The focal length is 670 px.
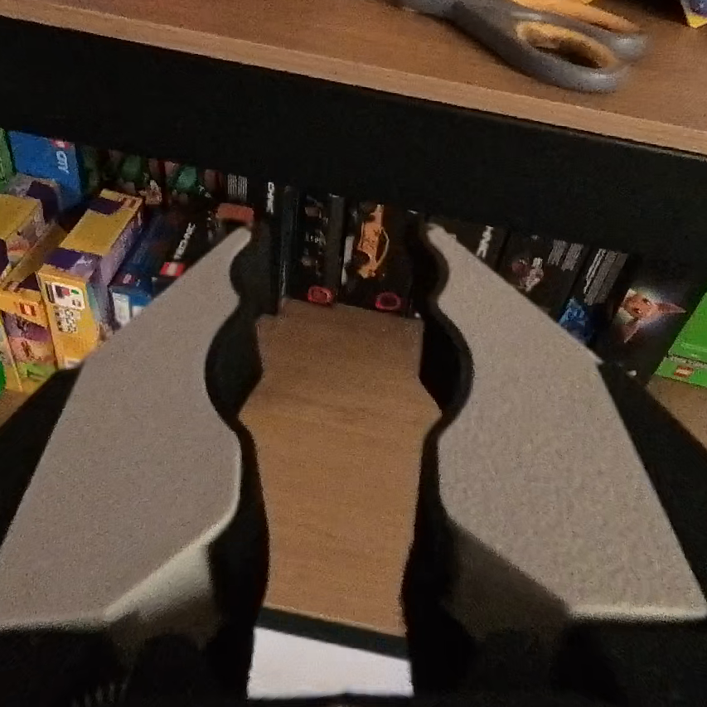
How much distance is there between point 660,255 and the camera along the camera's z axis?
29.4 cm

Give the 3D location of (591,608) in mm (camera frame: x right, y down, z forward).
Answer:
(23, 24, 67)

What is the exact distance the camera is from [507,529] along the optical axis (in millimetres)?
74

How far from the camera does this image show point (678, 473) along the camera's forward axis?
7.9 cm

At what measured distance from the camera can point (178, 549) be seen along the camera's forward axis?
0.233ft

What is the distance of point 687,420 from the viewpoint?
2.792ft

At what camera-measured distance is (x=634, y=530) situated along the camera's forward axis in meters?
0.073

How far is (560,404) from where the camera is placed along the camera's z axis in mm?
88

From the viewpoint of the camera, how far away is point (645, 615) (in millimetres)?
66

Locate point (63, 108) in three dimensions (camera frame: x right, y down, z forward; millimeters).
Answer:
(-127, -109, 284)

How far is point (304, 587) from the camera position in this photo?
2.139 ft
